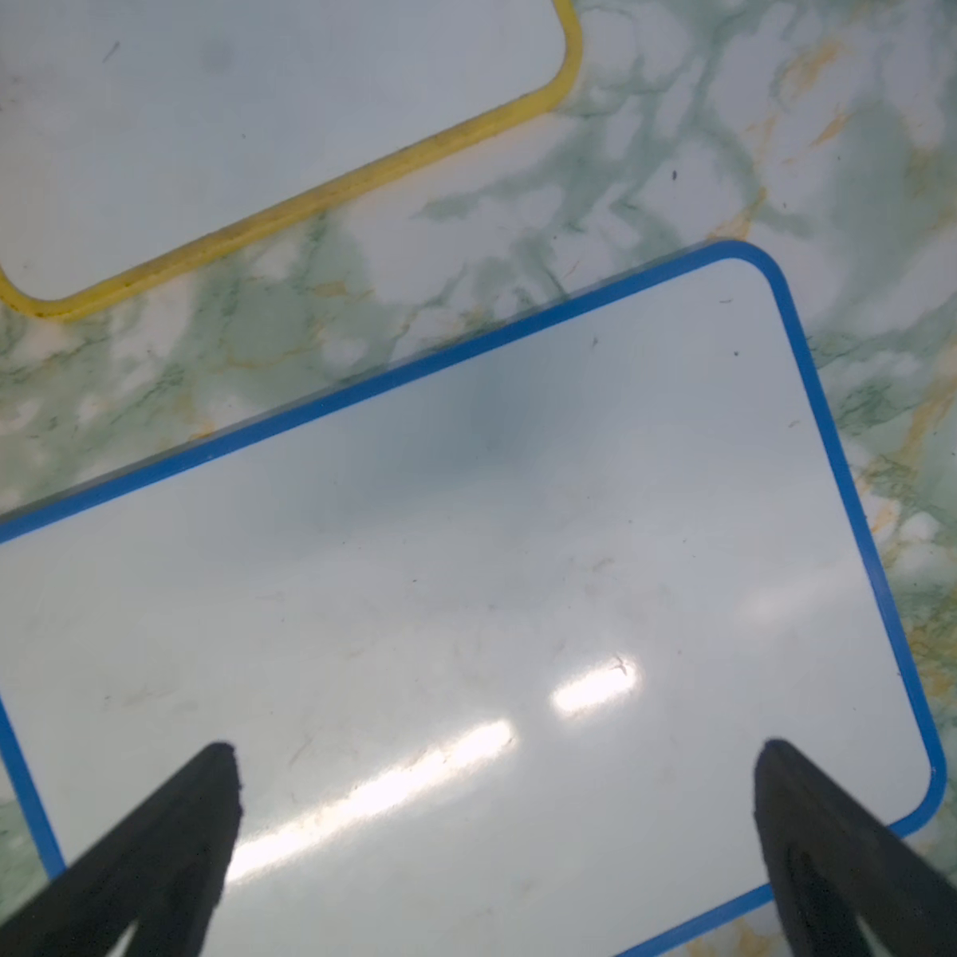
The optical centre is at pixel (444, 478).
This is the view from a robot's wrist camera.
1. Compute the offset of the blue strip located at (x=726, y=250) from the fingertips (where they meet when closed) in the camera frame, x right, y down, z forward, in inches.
(3.6, -5.0, 4.0)
